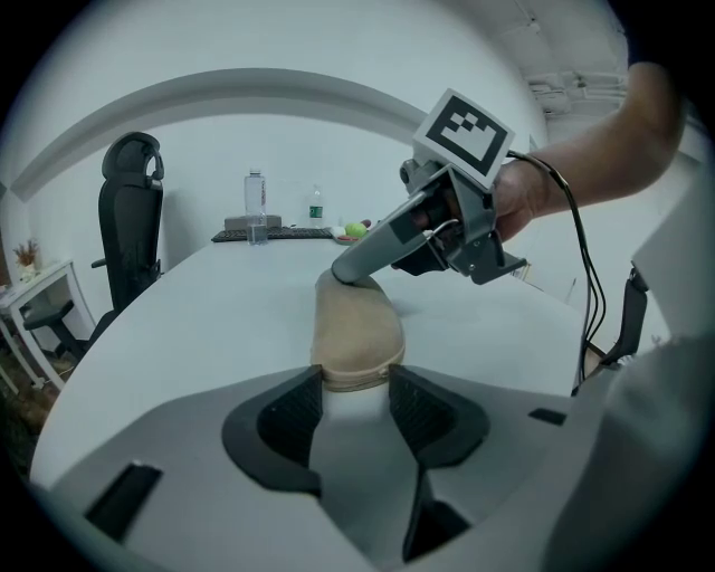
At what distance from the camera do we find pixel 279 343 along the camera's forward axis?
15.3 cm

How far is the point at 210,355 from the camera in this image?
0.398ft

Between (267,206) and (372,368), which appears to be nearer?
(372,368)

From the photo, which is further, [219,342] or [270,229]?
[270,229]

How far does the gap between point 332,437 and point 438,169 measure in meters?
0.205

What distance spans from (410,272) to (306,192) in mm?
804

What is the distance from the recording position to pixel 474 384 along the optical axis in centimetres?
11.3

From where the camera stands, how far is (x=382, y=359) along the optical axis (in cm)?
10.7

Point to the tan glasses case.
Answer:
[355,329]

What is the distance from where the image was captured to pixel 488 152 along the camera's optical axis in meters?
0.083

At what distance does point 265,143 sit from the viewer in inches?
23.63

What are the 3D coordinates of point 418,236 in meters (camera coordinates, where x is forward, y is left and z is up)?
(0.118, -0.046, 0.035)

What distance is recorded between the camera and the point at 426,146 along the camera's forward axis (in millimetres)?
94

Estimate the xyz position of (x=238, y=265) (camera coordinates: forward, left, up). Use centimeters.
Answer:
(32.1, 25.5, 4.0)

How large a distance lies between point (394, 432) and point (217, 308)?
0.238 meters

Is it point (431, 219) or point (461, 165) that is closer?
point (461, 165)

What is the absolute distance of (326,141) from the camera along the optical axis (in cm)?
69.9

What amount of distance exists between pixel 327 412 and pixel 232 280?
10.56 inches
